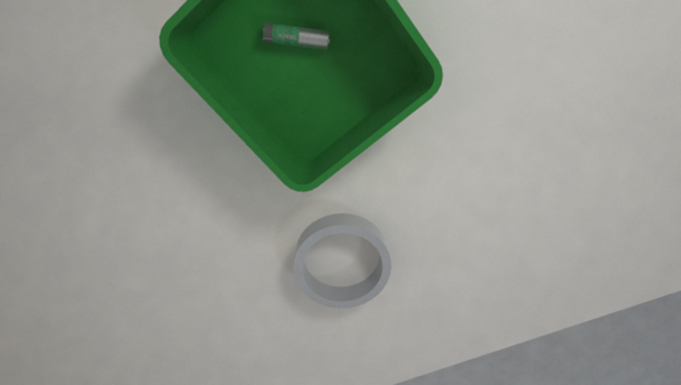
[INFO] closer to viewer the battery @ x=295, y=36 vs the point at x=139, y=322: the battery @ x=295, y=36
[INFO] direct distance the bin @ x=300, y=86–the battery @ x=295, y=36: 4.2 centimetres
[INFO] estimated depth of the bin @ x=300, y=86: 34.7 centimetres
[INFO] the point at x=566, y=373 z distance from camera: 155.5 centimetres
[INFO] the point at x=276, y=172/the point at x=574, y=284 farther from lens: the point at x=574, y=284
